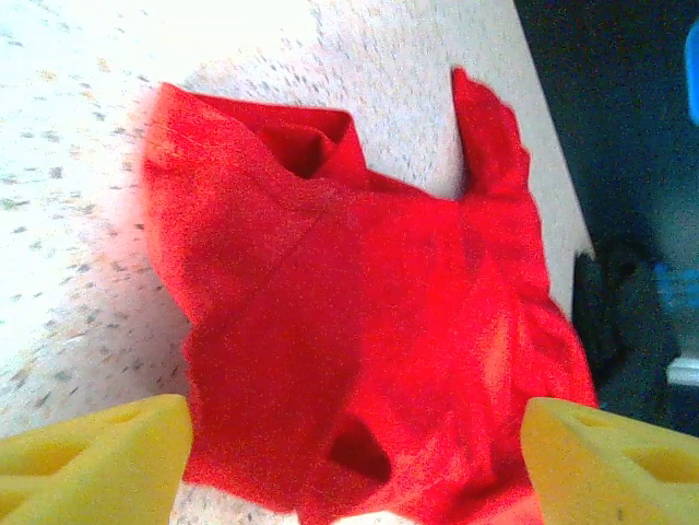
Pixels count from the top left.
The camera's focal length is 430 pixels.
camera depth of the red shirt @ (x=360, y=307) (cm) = 14.7
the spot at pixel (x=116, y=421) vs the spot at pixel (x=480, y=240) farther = spot at pixel (x=480, y=240)
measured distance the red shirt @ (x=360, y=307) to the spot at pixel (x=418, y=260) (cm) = 4.0
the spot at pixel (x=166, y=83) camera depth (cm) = 14.8
